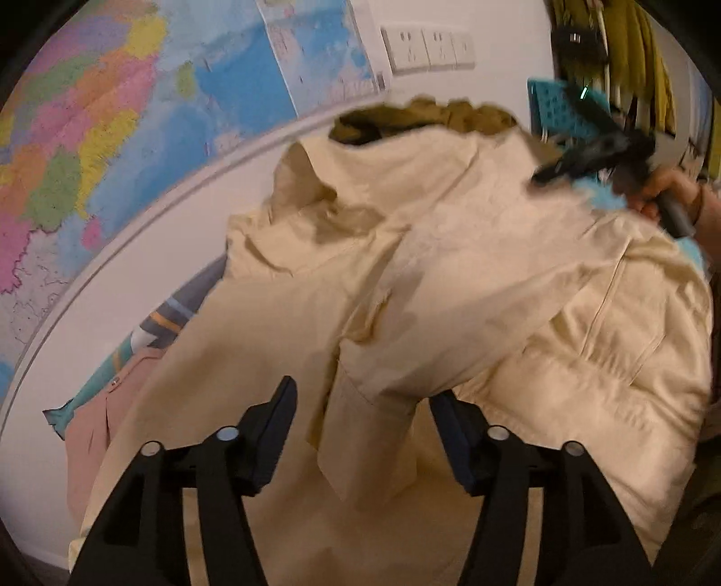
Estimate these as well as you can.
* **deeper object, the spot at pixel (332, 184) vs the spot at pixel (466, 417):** the spot at pixel (332, 184)
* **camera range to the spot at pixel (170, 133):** 20 centimeters
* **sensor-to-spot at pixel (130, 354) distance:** 26 centimeters
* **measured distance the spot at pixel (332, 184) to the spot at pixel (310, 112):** 13 centimeters
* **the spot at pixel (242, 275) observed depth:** 28 centimeters
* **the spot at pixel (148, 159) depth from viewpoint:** 20 centimeters
